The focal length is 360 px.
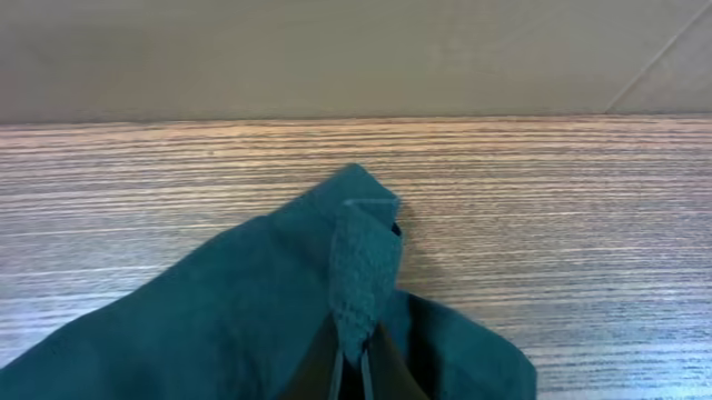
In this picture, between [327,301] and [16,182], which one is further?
[16,182]

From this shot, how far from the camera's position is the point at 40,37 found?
0.118m

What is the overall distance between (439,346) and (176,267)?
92mm

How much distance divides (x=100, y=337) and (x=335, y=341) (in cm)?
8.6

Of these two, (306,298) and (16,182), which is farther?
(16,182)

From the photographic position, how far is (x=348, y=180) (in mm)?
143

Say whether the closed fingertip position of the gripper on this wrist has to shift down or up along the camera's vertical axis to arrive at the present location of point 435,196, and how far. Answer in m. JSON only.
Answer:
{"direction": "up", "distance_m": 0.036}

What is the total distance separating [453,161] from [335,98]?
0.056 m

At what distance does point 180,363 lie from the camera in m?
0.111

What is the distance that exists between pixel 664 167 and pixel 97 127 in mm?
243

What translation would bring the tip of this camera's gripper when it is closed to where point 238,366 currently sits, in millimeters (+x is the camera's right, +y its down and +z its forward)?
(-36, 18, 17)

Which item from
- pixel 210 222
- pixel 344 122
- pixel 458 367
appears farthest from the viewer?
pixel 344 122

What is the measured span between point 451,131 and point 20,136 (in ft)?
0.601

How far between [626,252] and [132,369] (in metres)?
0.174

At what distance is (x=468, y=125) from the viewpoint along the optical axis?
0.524 ft

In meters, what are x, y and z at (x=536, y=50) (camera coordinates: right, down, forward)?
(0.067, -0.056, 0.133)

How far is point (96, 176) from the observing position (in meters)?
0.143

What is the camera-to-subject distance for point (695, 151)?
156 millimetres

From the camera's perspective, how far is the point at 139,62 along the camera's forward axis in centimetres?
12.9

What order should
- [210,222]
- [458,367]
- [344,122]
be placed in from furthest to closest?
[344,122] > [210,222] > [458,367]

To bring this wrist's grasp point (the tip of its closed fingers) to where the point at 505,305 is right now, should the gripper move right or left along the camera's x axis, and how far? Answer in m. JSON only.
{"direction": "right", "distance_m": 0.052}

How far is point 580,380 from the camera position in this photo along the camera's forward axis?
0.112 m

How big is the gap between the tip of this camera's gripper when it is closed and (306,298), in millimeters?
29

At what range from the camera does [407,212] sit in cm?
13.8

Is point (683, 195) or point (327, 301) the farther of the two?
point (683, 195)

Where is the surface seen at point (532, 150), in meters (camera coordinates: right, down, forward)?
(0.076, -0.022, 0.154)

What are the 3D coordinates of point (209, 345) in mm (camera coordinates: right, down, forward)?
(-46, 46, 114)
